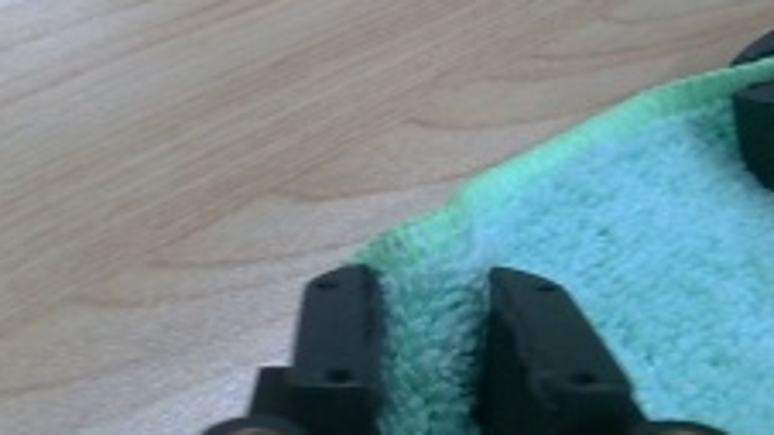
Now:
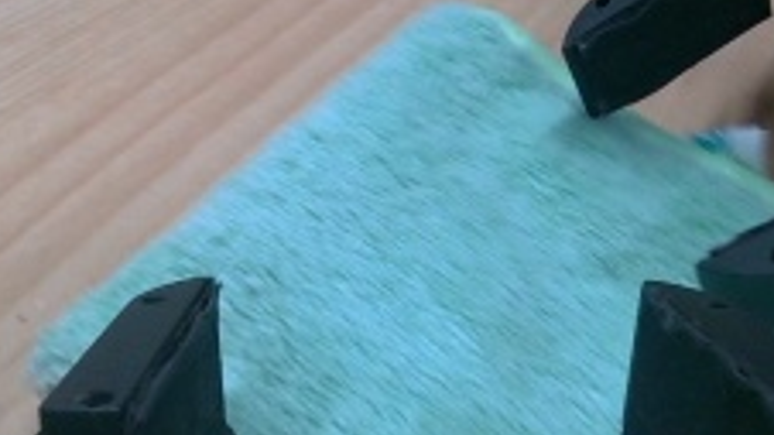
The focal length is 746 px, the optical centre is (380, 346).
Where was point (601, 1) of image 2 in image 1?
moved
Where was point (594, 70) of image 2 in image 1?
moved
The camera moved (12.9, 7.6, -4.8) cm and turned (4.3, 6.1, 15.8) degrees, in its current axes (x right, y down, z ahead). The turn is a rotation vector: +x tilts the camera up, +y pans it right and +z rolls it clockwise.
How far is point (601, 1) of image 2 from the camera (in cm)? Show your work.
In image 1: it moved, so can't triangulate
Depth by eye ≈ 14.8 cm
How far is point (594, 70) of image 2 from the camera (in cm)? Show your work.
In image 1: it moved, so can't triangulate
Depth by eye ≈ 15.0 cm
